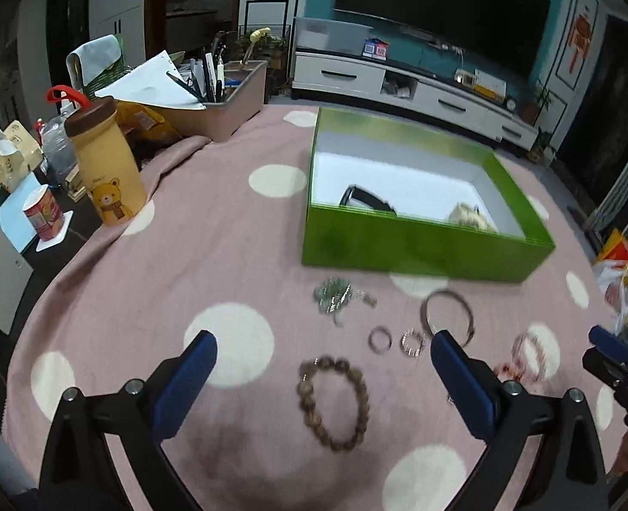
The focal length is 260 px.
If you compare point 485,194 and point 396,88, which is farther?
point 396,88

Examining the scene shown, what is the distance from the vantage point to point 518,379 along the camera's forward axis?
7.13 inches

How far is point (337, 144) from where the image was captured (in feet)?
1.158

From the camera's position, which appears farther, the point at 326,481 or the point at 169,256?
the point at 169,256

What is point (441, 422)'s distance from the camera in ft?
0.530

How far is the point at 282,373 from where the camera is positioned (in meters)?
0.181

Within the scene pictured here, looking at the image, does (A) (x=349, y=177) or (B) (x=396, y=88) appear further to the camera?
(B) (x=396, y=88)

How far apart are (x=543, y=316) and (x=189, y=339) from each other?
394mm

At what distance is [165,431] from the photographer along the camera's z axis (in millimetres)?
55

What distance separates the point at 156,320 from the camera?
0.626 feet

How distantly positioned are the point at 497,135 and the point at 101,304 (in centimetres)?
242.4

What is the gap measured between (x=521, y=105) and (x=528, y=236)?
239.7cm

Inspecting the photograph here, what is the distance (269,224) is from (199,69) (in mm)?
308

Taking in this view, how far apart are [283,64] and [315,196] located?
1.760 meters

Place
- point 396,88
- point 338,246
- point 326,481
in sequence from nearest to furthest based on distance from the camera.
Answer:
point 326,481, point 338,246, point 396,88

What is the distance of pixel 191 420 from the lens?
0.147m

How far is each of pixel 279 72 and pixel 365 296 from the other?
192.3 cm

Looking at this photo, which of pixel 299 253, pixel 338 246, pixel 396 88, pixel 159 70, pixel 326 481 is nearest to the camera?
pixel 326 481

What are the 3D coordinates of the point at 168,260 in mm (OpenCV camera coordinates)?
(-141, 4, 228)

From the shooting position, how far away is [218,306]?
0.208 metres

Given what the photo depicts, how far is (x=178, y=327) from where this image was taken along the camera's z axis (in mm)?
191

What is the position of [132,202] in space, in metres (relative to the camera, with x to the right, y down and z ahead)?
(-0.213, -0.062, 0.250)

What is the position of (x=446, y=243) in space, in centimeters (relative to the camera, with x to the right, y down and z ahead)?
(11.4, -1.1, 20.6)
